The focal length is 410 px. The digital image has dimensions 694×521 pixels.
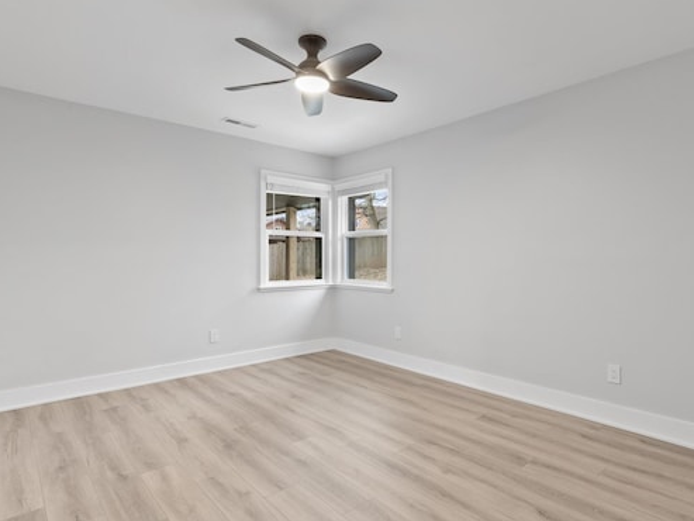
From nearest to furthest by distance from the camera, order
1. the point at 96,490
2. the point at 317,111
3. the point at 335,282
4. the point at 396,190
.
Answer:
the point at 96,490 → the point at 317,111 → the point at 396,190 → the point at 335,282

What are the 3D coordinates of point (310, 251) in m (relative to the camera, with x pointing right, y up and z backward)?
(-0.45, 0.12, -5.19)

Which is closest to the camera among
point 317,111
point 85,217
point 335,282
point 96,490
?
point 96,490

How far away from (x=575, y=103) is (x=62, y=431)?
4288mm

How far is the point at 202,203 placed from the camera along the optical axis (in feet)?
13.8

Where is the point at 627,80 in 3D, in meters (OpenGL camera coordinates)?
(1.92, 1.23, -2.69)

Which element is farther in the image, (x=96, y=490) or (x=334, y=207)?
(x=334, y=207)

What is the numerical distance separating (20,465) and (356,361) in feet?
9.64

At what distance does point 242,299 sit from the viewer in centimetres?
448

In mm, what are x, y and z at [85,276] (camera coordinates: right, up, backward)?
(-2213, -138, -3581)

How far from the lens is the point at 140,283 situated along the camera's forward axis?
3848 millimetres

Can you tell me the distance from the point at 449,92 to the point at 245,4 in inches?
66.4

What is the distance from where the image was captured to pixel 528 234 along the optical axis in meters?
3.26

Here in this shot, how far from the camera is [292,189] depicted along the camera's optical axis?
4918mm

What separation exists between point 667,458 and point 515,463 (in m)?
0.91

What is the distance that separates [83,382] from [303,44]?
10.6ft

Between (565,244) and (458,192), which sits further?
(458,192)

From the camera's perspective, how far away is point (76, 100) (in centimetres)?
347

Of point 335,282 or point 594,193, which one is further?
point 335,282

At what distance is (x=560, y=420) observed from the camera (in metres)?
2.84

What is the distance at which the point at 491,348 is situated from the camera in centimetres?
349

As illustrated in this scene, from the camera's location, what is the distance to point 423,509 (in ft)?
6.13

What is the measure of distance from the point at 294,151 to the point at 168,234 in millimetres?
1778
